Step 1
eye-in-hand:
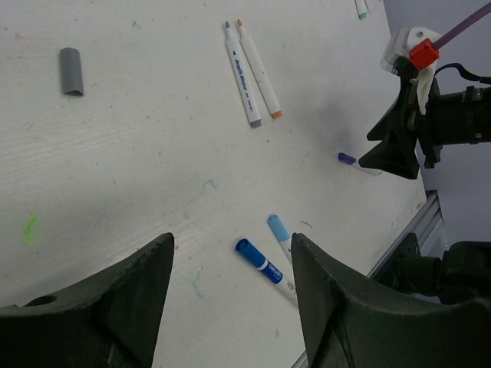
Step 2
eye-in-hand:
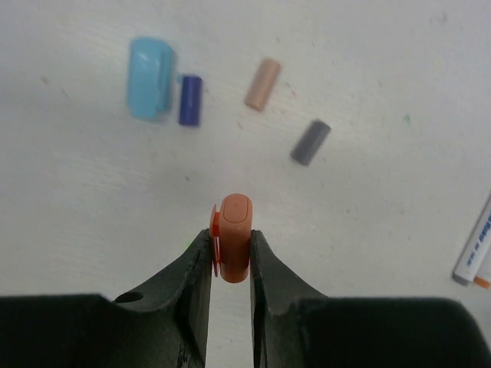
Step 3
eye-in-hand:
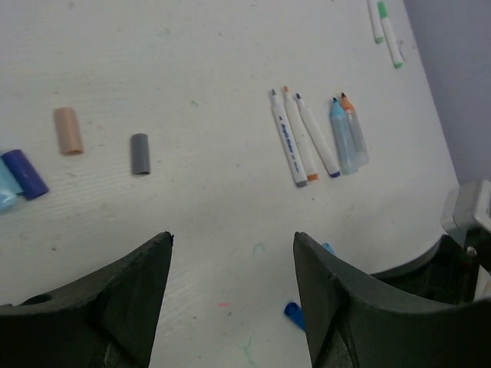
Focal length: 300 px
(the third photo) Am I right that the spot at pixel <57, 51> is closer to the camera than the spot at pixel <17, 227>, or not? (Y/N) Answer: N
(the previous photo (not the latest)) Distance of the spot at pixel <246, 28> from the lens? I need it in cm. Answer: Its depth is about 18.3 cm.
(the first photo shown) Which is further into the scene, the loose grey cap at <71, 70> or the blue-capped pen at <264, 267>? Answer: I'd go with the blue-capped pen.
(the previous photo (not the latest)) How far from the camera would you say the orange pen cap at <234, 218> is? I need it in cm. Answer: 13.0 cm from the camera.
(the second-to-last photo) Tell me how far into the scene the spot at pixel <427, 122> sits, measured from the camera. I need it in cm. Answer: 21.3 cm.
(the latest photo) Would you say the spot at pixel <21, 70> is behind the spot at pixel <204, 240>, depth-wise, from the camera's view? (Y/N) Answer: N
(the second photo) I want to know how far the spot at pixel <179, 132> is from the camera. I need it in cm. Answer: Around 19.3 cm.
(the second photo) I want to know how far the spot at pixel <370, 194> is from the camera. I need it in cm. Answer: Depth: 22.1 cm.
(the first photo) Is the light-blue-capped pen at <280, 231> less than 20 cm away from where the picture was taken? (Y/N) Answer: N
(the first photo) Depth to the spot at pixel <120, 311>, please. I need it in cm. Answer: Roughly 8.2 cm from the viewpoint.
